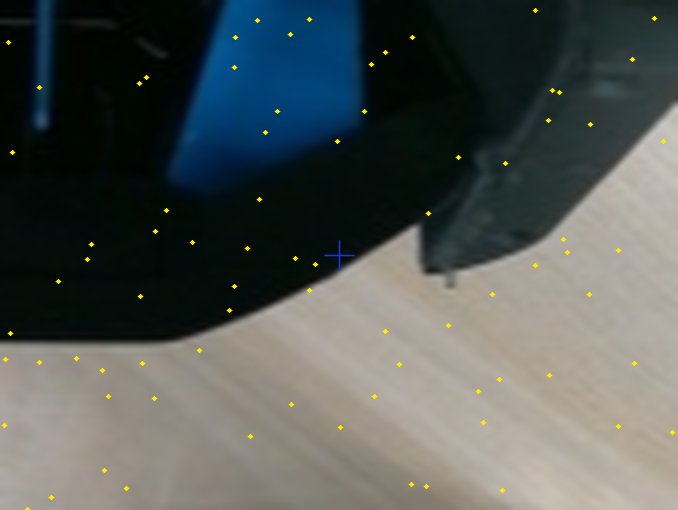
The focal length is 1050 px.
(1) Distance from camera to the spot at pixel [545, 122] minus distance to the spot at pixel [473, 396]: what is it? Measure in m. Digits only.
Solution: -0.131
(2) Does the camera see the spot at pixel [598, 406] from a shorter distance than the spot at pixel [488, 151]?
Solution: No
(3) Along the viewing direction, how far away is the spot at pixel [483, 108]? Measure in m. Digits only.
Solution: 0.081
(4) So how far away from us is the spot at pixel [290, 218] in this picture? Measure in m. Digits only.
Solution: 0.077
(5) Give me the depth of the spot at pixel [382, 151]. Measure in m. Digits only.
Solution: 0.080
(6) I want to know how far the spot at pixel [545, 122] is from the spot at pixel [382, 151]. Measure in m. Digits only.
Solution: 0.012
